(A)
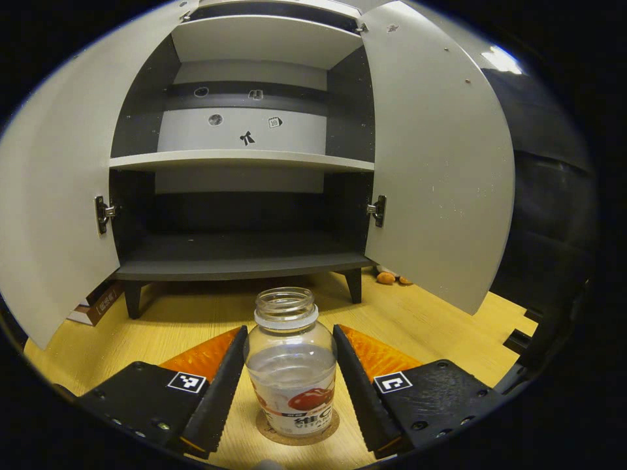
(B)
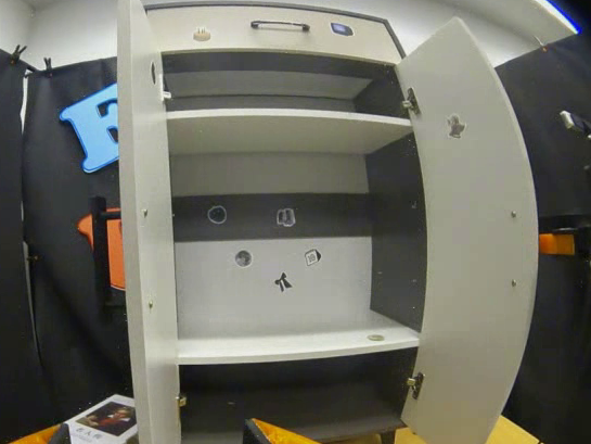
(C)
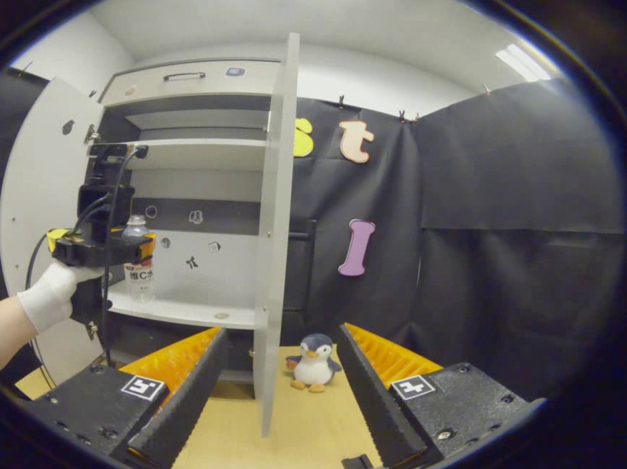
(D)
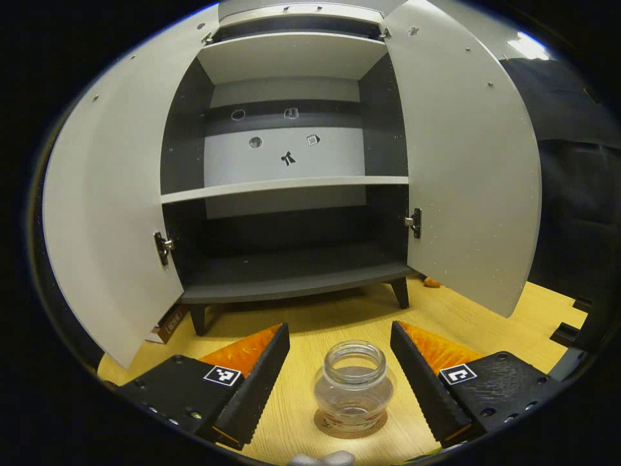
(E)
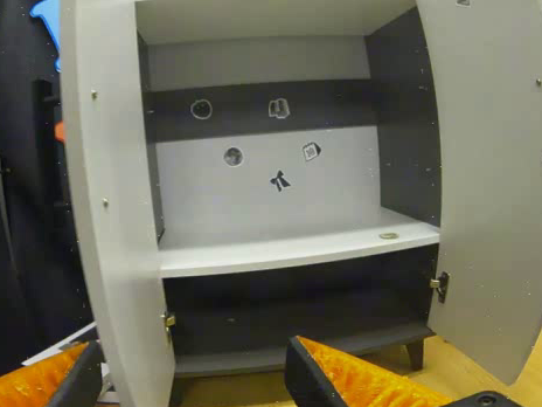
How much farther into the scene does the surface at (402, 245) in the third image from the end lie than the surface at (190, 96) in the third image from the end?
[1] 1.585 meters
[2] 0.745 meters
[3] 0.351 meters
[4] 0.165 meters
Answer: 2
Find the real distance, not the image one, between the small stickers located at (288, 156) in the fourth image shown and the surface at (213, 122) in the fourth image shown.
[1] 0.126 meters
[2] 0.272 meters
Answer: 2
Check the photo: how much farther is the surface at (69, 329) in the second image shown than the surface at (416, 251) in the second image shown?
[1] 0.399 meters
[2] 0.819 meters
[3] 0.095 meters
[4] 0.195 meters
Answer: 4
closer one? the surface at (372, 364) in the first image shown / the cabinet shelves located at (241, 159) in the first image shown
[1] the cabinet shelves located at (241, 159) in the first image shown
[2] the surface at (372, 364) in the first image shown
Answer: 2
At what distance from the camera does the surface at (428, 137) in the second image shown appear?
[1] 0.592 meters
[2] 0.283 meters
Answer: 1
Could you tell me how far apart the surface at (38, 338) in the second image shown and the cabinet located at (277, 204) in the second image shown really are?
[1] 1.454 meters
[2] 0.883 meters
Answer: 2
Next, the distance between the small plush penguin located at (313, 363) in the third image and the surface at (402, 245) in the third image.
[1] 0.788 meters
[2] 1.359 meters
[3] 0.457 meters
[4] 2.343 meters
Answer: 1
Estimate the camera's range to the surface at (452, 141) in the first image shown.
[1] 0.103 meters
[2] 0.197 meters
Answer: 2
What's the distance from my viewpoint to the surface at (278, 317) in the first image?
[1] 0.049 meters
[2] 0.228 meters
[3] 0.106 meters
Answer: 3
